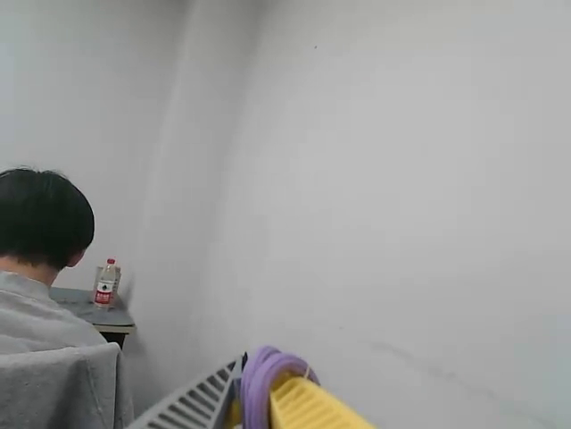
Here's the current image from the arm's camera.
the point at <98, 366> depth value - 57.3 centimeters
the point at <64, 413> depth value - 53.7 centimeters
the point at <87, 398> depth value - 56.0 centimeters
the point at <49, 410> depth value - 51.5 centimeters
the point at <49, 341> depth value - 55.2 centimeters
